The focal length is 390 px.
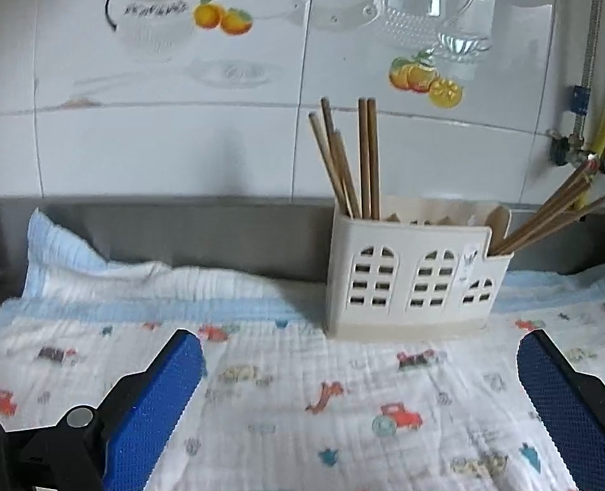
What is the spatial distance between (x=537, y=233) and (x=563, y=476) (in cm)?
24.4

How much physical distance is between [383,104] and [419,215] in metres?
0.139

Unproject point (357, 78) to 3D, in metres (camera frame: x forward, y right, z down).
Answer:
(0.414, 0.059, -0.189)

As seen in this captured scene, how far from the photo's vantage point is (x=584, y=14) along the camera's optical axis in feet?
1.263

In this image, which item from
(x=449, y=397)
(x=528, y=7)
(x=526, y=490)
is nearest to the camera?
(x=526, y=490)

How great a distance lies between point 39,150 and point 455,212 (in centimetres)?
50.8

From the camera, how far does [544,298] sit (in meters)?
0.489

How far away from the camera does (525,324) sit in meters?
0.435

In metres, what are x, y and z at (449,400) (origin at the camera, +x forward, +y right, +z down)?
(0.331, 0.133, 0.148)

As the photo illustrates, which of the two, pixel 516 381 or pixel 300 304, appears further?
pixel 300 304

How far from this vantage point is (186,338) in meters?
0.108

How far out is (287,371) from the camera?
36.7 centimetres

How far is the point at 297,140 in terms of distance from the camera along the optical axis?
1.445 feet

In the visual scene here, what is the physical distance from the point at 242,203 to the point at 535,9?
461 mm

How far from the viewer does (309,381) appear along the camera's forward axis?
0.355 meters

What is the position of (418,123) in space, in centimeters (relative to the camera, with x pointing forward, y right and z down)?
(44.6, 13.8, -14.8)

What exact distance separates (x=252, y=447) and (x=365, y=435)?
9.4 centimetres

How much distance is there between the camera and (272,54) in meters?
0.392

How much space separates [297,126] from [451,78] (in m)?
0.198

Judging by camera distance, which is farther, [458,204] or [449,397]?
[458,204]

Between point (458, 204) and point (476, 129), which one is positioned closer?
point (458, 204)

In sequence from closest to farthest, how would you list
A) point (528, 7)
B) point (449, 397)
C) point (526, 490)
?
point (526, 490), point (449, 397), point (528, 7)

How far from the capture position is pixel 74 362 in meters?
0.338
